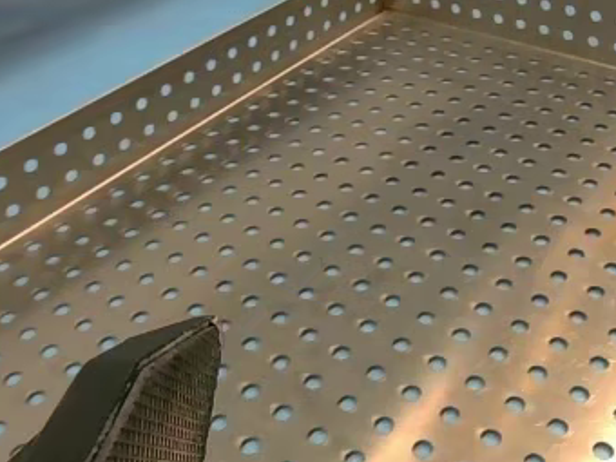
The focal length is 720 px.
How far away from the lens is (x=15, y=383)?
0.27 meters

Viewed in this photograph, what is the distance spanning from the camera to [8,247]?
328 millimetres

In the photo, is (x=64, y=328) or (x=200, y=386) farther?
(x=64, y=328)

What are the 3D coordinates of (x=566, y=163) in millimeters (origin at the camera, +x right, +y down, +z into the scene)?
(120, -31, 323)

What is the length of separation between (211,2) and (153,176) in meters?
0.22

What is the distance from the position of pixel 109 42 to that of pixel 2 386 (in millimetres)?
294

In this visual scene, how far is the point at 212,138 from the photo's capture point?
14.82 inches

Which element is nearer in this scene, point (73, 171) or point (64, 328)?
point (64, 328)

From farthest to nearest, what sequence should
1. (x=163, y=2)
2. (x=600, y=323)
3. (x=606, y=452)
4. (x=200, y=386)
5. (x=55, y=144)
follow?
(x=163, y=2), (x=55, y=144), (x=600, y=323), (x=606, y=452), (x=200, y=386)

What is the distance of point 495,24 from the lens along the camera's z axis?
0.43m

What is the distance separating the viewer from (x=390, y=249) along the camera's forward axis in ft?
0.97

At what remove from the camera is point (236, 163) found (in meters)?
0.36

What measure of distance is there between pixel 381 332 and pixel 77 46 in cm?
33.7

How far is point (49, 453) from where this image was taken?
0.234 feet

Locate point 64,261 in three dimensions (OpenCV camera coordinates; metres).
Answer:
(-0.102, 0.013, 0.314)

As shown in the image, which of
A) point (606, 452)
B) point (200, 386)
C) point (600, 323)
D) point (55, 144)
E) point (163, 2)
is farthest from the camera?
point (163, 2)

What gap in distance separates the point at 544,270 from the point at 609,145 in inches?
3.74

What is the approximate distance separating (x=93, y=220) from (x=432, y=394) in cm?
17.9

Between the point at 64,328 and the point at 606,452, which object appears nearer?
the point at 606,452

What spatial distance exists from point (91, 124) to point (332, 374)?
0.17 metres

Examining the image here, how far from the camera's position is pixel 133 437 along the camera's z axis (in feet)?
0.25

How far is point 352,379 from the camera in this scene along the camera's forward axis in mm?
246

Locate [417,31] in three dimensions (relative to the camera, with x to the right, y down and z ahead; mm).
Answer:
(69, -125, 445)
